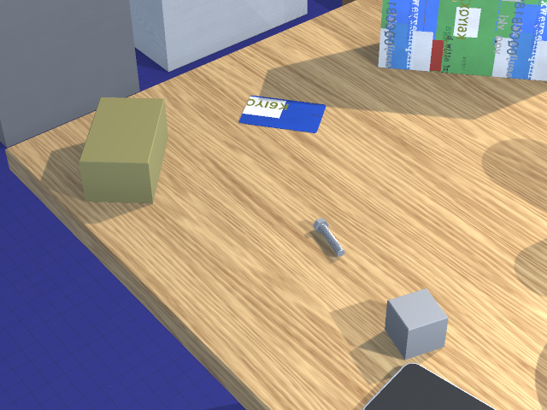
(1) What's the depth to the box at pixel (x=124, y=150)?
Solution: 948 millimetres
(2) From where this photo was taken, how far away is the block at pixel (x=415, y=324)?
Solution: 791 millimetres
(3) Estimate the distance between the camera and the card at pixel (x=283, y=114).
Solution: 1078 millimetres
(4) How much distance separates the camera from the bolt at pixel (x=328, y=236)?
Solution: 913 millimetres
(5) How far does the surface at (x=429, y=32) lie from the point of view of this shot?
Solution: 1108 millimetres
(6) The surface at (x=474, y=44) is how far from the camera?
Solution: 1108 millimetres
(7) Could you estimate how far the surface at (x=23, y=400) is from the camera?
Solution: 1969 millimetres
(8) Give an estimate of the distance between the card at pixel (x=283, y=114) and the box at pixel (x=124, y=150).
Solution: 206 millimetres
